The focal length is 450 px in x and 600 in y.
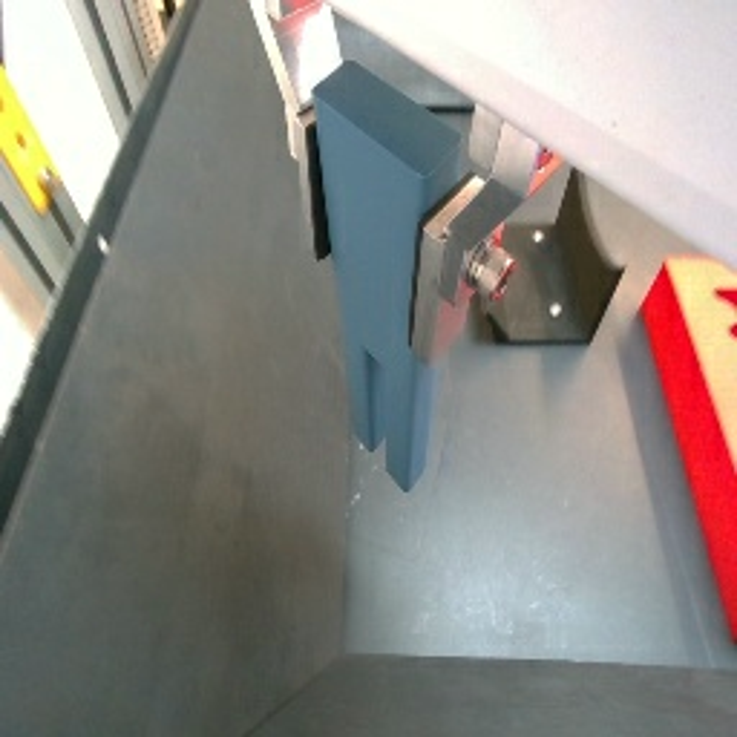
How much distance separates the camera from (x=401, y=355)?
6.06 inches

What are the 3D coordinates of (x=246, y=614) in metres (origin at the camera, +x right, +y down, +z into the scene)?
(-0.067, 0.109, 0.263)

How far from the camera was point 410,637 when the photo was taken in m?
0.312

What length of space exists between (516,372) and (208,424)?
0.879ft

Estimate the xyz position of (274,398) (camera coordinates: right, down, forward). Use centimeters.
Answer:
(-6.3, 1.7, 33.1)

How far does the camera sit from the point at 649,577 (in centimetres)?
32.3

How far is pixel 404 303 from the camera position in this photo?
13.6cm

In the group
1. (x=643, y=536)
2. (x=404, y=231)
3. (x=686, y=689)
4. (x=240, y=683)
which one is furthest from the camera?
(x=643, y=536)

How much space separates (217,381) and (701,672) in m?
0.348

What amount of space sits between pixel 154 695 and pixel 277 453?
131 millimetres

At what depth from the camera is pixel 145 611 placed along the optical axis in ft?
0.744

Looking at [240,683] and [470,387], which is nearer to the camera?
[240,683]

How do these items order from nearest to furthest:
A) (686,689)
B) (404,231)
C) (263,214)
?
(404,231) → (686,689) → (263,214)

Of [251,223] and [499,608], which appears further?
[251,223]

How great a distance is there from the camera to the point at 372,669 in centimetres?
29.1

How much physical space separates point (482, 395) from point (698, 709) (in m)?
0.209

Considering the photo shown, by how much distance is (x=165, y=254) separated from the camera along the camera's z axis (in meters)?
0.305

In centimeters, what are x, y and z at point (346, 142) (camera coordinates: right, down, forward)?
(-0.3, -4.4, 11.6)

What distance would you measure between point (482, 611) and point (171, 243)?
11.53 inches

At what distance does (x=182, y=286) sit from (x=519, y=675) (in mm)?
294

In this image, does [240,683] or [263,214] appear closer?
[240,683]

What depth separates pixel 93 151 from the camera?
42.4cm

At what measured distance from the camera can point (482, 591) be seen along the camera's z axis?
0.324 metres
